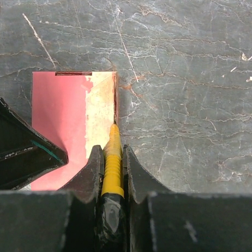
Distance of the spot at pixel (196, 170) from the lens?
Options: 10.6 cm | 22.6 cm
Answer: 22.6 cm
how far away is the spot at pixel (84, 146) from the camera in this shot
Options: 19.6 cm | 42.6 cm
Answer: 19.6 cm
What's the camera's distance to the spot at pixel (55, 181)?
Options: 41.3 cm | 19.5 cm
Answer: 19.5 cm
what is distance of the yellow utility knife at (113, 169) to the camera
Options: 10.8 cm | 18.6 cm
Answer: 10.8 cm
